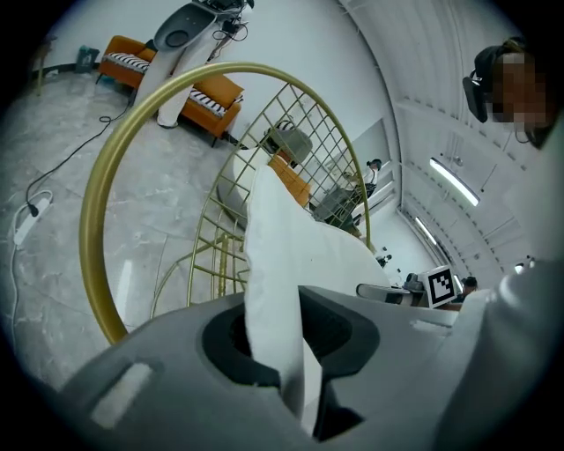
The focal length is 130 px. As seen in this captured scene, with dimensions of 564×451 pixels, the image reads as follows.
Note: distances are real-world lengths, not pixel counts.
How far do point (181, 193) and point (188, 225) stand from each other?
9.26 inches

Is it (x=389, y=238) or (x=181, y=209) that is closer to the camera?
(x=181, y=209)

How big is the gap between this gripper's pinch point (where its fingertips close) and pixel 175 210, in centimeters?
77.4

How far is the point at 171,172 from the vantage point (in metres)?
0.683

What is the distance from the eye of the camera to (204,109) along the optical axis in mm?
908

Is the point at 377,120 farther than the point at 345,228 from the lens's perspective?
No

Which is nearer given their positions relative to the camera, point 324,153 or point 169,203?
point 169,203

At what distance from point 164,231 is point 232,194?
0.454m

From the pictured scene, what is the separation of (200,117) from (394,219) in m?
6.833

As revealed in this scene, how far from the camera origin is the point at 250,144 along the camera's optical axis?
1.878 metres

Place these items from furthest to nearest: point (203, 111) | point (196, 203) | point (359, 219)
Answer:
point (359, 219) → point (203, 111) → point (196, 203)

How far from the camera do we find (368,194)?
2166 mm

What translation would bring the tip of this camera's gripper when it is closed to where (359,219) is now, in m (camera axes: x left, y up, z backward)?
(-2.819, 0.194, -4.510)

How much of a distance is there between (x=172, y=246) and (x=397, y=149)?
4.598 m

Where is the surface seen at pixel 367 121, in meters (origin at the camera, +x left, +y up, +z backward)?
(-1.608, 1.971, -1.953)

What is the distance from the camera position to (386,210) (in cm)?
455.5

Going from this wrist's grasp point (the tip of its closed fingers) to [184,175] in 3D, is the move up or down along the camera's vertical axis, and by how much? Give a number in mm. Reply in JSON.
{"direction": "up", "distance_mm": 384}

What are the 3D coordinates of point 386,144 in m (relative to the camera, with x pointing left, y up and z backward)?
(-2.480, 1.925, -2.500)

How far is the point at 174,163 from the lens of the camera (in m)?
0.734

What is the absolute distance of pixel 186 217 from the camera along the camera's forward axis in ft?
2.059

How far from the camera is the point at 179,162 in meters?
0.776

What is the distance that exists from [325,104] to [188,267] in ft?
2.479

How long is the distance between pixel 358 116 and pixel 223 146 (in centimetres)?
236.3

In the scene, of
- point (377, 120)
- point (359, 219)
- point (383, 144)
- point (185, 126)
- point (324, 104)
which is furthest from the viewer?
point (359, 219)

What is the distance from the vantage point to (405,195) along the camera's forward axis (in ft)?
12.551

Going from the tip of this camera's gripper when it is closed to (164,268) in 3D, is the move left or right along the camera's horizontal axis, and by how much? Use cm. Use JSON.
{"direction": "left", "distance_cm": 50.9}

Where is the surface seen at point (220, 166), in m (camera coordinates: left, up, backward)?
(0.628, 0.557, -1.176)
